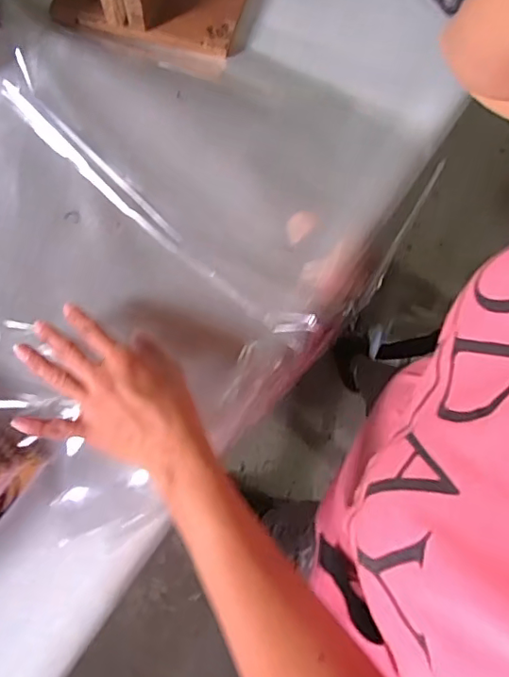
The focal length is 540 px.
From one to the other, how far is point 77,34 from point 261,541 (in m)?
0.49

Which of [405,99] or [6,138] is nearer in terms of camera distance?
[6,138]

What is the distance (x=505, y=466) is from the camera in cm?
24.0

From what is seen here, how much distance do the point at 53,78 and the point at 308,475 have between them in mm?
1020

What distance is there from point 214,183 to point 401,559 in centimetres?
35.4

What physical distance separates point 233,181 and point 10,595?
0.39 metres

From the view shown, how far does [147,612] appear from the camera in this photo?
1252mm

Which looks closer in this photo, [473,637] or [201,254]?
[473,637]

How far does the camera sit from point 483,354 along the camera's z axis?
29.2cm

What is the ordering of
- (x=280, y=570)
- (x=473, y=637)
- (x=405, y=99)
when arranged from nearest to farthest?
1. (x=473, y=637)
2. (x=280, y=570)
3. (x=405, y=99)

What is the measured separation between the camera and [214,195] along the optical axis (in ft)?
1.64

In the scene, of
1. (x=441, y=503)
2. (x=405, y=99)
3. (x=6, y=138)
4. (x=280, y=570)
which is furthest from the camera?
(x=405, y=99)

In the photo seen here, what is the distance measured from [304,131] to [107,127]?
19.7 cm

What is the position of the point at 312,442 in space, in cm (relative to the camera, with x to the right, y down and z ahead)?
(10.4, 19.7, 128.2)

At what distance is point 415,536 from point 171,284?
30.1 centimetres

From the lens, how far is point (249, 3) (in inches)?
20.25

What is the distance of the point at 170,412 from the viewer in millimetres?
389

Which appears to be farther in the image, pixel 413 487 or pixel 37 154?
pixel 37 154

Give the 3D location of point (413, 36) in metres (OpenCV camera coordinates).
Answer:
(0.158, -0.312, 0.527)

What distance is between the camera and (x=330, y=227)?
0.51 meters

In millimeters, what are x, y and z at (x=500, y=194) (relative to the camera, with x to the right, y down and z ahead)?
(489, -318, 1173)

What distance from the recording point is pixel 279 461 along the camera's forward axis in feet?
4.20

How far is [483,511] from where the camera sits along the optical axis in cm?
23.5
